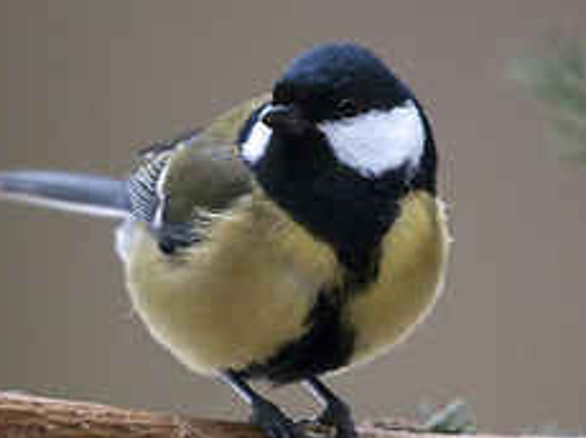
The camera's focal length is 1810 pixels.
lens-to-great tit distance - 338 millimetres
